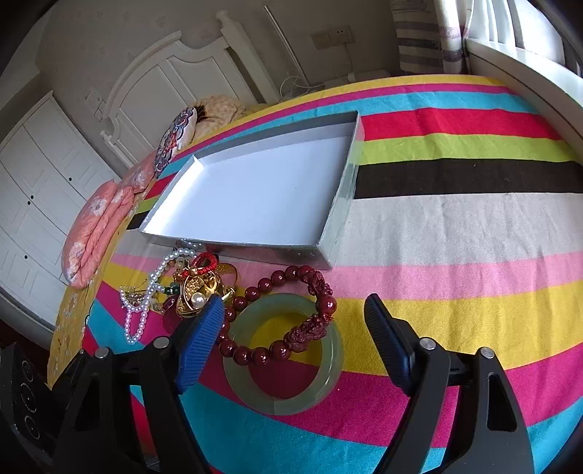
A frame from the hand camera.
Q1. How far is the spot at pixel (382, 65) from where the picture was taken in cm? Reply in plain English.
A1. In camera coordinates, the spot at pixel (382, 65) has a depth of 69.9 cm.

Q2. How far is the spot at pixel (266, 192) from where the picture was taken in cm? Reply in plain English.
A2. In camera coordinates, the spot at pixel (266, 192) has a depth of 23.2 cm.

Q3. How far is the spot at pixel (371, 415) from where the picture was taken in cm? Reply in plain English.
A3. In camera coordinates, the spot at pixel (371, 415) has a depth of 9.0 cm.

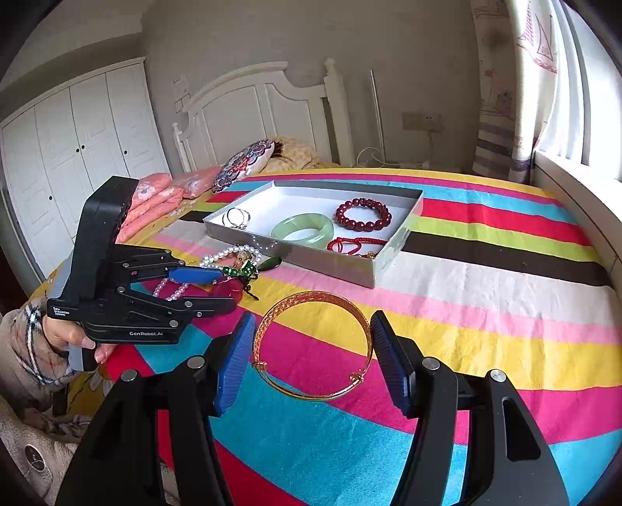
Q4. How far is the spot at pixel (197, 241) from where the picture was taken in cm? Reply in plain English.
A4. In camera coordinates, the spot at pixel (197, 241) has a depth of 37.3 cm.

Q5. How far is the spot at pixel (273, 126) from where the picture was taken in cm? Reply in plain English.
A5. In camera coordinates, the spot at pixel (273, 126) has a depth of 121.8 cm.

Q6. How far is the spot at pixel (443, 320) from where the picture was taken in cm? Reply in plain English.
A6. In camera coordinates, the spot at pixel (443, 320) has a depth of 16.3 cm.

